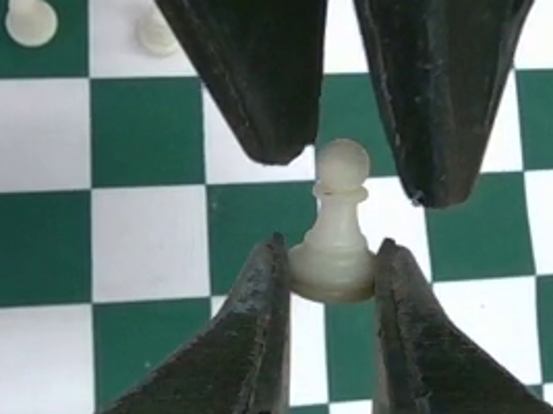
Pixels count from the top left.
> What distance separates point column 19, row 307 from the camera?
0.290m
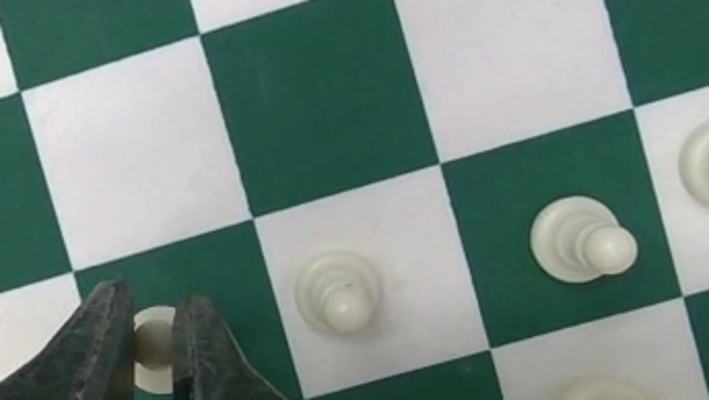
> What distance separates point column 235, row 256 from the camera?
0.172m
